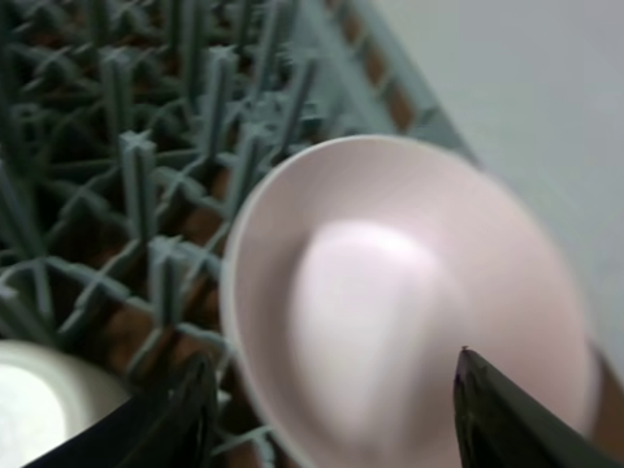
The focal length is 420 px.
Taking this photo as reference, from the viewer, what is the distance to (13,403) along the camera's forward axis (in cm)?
11.1

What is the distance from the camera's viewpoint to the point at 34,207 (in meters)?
0.24

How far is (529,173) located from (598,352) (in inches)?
5.96

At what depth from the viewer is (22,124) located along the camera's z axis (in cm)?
25.7

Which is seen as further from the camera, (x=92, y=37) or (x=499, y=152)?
(x=499, y=152)

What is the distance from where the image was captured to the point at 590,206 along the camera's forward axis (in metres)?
0.30

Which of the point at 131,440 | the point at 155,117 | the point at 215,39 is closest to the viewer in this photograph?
the point at 131,440

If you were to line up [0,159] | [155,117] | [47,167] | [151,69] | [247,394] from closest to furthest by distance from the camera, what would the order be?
1. [0,159]
2. [247,394]
3. [47,167]
4. [155,117]
5. [151,69]

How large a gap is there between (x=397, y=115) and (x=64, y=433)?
237 mm

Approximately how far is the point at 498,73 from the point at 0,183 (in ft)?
1.16

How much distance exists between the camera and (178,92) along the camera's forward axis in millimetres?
303

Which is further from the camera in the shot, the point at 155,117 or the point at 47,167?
the point at 155,117

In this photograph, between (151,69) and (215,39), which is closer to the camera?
(151,69)

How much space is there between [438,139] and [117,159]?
7.58 inches

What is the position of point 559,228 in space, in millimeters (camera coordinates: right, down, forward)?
(199, -5, 328)

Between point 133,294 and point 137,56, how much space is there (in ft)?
0.58

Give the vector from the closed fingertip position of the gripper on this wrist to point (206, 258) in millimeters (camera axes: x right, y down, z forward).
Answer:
(-64, -21, 146)

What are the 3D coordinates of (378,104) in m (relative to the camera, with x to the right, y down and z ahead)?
(0.046, -0.088, 0.284)

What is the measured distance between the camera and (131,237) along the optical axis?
9.58 inches

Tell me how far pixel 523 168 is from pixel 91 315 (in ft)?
1.09

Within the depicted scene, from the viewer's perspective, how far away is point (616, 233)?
0.29m

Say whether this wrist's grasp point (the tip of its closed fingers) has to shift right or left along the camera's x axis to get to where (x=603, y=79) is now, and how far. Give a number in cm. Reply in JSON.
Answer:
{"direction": "right", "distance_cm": 19.8}

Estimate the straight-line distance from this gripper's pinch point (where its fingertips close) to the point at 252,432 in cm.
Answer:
13.4

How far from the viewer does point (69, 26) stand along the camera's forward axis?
0.30 meters

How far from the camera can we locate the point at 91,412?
11.7 cm

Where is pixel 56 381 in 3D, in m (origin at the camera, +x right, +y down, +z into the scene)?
(-0.069, 0.040, 0.116)

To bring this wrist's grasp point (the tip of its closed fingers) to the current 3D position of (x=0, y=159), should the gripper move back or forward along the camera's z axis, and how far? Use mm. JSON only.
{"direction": "forward", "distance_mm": 68}
